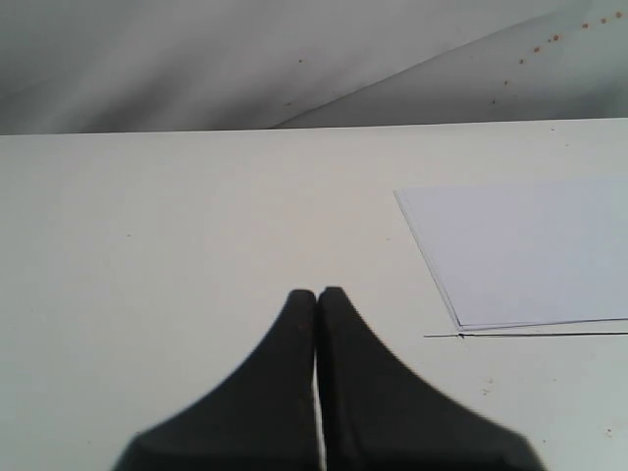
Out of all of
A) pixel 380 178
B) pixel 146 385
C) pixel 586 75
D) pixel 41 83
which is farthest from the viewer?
pixel 586 75

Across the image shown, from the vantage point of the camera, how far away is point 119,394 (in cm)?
33.9

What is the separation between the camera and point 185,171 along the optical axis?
60.8 cm

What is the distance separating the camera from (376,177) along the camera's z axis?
59.0 centimetres

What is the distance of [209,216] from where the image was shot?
0.520 m

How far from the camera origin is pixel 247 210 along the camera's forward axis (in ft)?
1.741

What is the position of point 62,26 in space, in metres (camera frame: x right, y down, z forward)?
(-0.370, -0.279, 0.724)

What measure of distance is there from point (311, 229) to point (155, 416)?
0.236 m

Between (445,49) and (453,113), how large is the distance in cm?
12.3

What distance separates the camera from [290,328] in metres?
0.094

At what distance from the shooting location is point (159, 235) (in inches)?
19.39

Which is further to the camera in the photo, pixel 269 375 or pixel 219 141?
pixel 219 141

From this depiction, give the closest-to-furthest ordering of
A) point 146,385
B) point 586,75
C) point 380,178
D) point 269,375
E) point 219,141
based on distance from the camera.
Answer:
point 269,375, point 146,385, point 380,178, point 219,141, point 586,75

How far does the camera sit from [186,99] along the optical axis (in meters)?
0.820

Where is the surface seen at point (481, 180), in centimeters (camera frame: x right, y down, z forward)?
(20.3, -4.1, 58.0)

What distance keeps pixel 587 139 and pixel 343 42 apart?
15.25 inches

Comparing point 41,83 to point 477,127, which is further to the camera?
point 41,83

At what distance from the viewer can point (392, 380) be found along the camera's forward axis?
76 millimetres

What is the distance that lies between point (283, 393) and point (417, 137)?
64.6cm

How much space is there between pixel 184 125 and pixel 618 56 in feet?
2.487

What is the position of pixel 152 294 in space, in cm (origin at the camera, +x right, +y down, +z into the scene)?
(-13.8, 7.0, 42.1)
